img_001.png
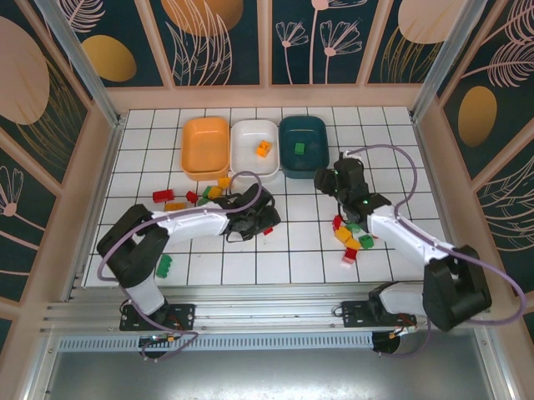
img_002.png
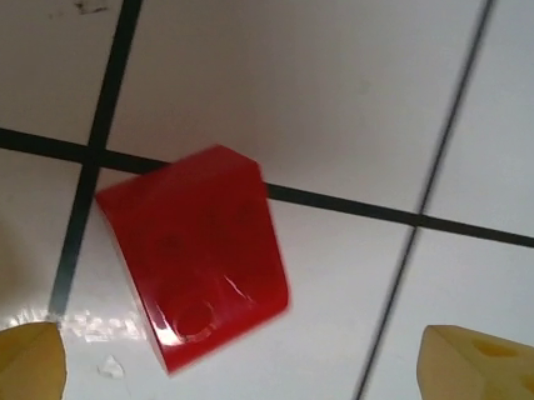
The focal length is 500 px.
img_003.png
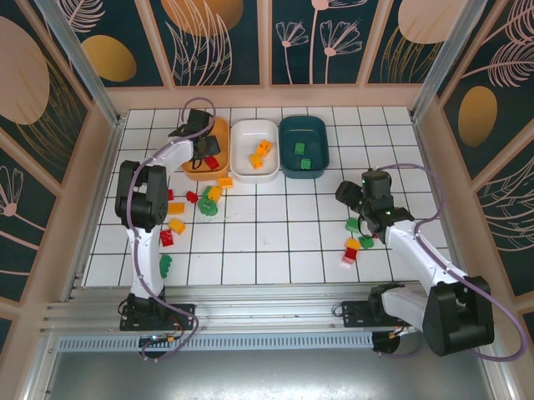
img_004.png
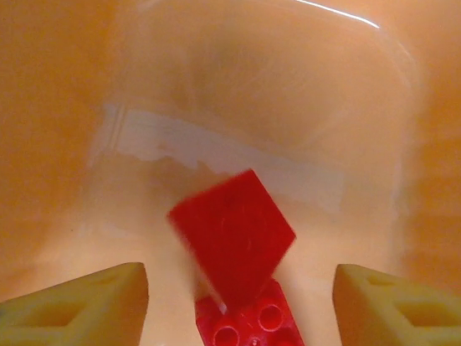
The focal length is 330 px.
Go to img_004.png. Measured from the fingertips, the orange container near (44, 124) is 7.9 cm away.
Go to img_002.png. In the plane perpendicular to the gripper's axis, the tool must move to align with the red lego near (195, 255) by 0.9 cm to the left and 1.3 cm up.
